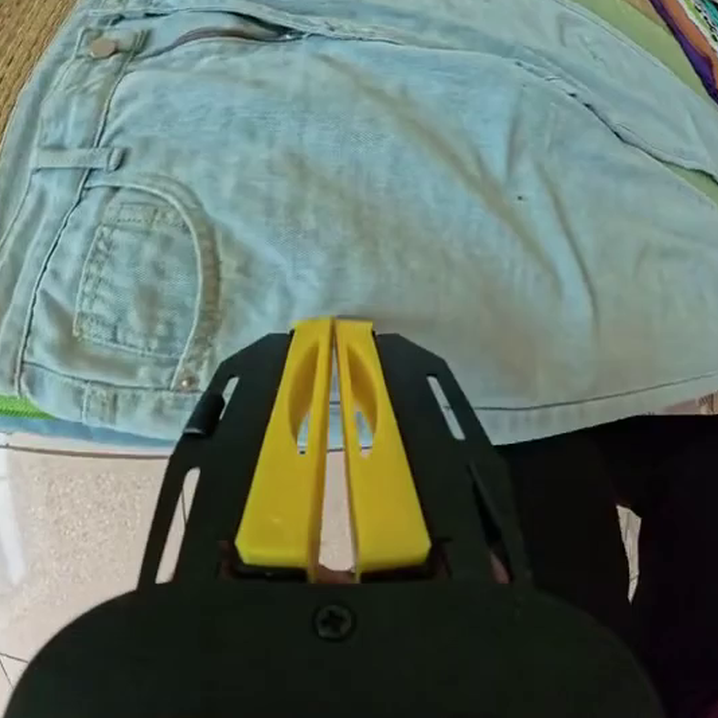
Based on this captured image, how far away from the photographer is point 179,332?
26.1cm

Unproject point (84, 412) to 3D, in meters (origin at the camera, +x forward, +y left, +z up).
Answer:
(0.247, 0.213, -0.044)

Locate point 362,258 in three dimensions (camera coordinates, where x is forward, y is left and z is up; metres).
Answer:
(0.310, -0.003, 0.084)

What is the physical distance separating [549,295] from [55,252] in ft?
1.519

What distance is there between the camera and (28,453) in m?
0.868

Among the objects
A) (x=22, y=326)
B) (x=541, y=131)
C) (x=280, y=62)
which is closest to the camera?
(x=22, y=326)

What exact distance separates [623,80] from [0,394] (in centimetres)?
103.8

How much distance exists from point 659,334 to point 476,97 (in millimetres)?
376

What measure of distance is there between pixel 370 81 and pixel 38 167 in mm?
340

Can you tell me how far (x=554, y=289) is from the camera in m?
0.364

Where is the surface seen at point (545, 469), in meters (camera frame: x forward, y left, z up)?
(0.356, -0.192, -0.115)

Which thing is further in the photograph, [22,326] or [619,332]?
[619,332]

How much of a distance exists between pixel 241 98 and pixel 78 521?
119.1cm

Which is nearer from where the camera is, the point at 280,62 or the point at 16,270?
the point at 16,270

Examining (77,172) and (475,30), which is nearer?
(77,172)

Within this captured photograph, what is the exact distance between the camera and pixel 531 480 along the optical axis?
1.149ft

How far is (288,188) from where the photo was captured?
296 millimetres

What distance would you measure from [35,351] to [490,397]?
38.9 cm

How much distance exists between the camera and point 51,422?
0.851 feet

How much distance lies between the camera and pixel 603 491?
1.193ft

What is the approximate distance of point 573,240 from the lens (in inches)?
15.22

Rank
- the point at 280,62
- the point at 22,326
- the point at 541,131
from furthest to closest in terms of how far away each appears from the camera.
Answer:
the point at 541,131 > the point at 280,62 > the point at 22,326

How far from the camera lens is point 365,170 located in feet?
1.050
